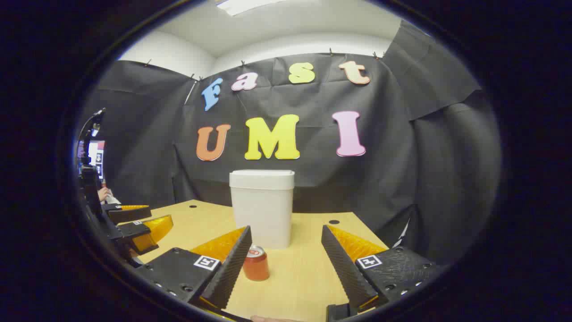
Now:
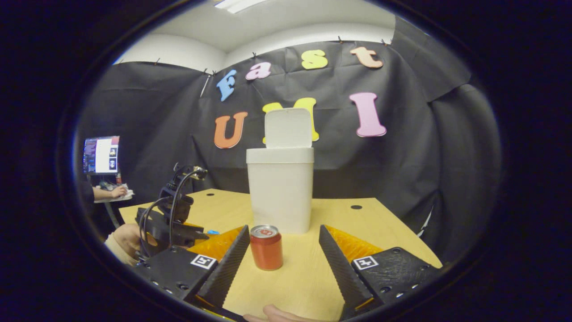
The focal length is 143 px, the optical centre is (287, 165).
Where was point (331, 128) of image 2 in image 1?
[312, 146]
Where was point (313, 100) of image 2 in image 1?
[296, 117]
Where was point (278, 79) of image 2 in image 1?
[263, 92]
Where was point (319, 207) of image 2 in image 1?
[299, 222]
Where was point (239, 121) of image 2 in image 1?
[222, 134]
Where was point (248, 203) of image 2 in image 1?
[230, 219]
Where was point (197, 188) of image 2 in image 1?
[179, 198]
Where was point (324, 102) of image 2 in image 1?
[307, 120]
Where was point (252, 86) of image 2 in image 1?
[237, 97]
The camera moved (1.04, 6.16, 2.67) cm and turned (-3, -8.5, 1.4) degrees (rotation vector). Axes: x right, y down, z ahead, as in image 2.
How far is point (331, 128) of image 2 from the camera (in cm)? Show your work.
Match in image 1: (312, 146)
Lens distortion: too large to triangulate
Estimated depth ≈ 72.9 cm
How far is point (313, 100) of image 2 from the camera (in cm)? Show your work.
Match in image 1: (296, 117)
Lens distortion: too large to triangulate
Estimated depth ≈ 76.9 cm
